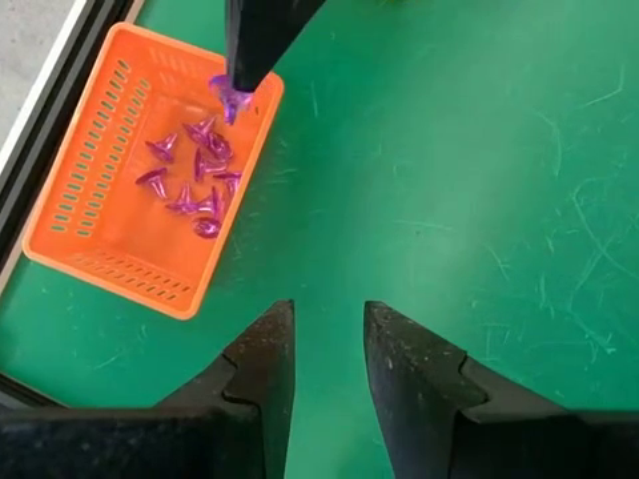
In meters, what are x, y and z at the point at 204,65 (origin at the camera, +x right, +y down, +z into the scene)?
(-0.071, -0.106, 0.260)

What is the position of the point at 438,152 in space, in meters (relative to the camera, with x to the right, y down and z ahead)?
(0.082, -0.061, 0.308)

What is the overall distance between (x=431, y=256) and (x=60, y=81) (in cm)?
28.9

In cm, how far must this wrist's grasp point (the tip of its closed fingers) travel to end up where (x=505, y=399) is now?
5.4

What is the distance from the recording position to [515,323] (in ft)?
0.983

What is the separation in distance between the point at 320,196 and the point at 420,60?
12.1 cm

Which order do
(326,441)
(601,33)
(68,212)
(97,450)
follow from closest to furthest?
(97,450), (68,212), (326,441), (601,33)

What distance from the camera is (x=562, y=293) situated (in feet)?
0.989

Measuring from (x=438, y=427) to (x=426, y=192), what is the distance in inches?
9.99

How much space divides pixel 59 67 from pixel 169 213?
5.11 inches

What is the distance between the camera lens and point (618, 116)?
12.25 inches

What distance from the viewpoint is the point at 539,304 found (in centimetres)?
30.1

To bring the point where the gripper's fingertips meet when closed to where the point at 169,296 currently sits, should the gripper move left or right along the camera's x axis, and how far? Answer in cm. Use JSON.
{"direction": "left", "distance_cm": 9.4}

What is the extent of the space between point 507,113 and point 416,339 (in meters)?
0.275

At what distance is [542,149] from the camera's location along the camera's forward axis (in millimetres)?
309

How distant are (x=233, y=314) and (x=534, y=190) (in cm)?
22.5

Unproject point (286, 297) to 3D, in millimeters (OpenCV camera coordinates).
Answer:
(-23, 40, 299)

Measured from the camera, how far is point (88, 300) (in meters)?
0.297

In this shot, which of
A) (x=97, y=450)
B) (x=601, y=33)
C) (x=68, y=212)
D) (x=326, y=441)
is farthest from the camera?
(x=601, y=33)

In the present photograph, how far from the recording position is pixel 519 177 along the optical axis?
0.307 metres

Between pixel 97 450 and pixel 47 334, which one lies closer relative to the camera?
pixel 97 450

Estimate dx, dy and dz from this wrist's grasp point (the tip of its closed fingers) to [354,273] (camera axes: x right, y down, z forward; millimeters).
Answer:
(21, 3, 191)

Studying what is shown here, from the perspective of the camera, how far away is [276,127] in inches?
12.12

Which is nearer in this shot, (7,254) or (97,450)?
(97,450)

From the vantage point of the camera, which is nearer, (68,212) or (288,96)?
(68,212)

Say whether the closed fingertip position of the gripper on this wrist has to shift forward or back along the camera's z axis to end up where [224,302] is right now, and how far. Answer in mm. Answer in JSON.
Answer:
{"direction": "forward", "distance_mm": 188}

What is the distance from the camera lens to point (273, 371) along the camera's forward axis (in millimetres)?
68
